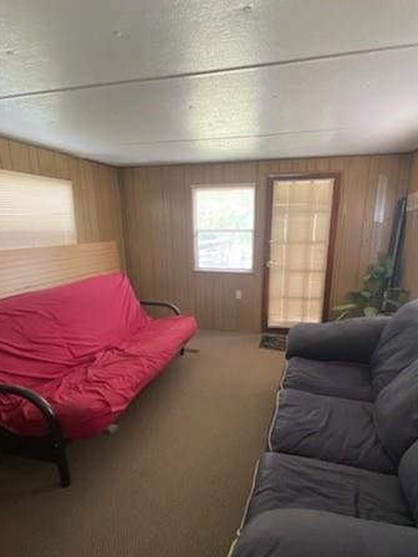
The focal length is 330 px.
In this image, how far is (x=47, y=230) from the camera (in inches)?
127

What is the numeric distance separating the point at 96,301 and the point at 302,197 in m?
2.56

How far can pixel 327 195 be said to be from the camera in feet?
12.4

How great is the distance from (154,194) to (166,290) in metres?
1.24

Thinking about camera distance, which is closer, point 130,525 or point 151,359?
point 130,525

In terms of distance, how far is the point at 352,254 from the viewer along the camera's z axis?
3732 mm

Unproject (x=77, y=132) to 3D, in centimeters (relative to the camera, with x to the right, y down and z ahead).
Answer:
(-103, -113, 273)

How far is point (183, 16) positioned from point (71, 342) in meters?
2.14

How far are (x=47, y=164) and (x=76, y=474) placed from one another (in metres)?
2.74

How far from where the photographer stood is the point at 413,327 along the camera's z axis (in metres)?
1.83

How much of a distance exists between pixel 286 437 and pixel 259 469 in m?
0.23

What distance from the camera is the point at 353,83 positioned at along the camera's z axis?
1.82 metres

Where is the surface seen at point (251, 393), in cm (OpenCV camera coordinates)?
(37, 99, 267)

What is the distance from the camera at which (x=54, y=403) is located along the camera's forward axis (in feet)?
5.86

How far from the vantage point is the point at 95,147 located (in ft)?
10.6

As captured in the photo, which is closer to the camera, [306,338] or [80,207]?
[306,338]

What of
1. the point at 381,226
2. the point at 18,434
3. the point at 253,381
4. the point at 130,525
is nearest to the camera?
the point at 130,525

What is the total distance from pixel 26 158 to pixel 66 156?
0.53 metres

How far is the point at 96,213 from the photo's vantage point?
3923 millimetres

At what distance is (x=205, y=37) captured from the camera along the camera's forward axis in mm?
1423

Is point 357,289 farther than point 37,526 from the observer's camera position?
Yes

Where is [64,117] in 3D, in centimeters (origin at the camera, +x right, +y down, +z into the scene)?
(-98, -108, 237)

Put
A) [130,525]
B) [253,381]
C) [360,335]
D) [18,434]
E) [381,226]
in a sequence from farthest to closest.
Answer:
[381,226]
[253,381]
[360,335]
[18,434]
[130,525]
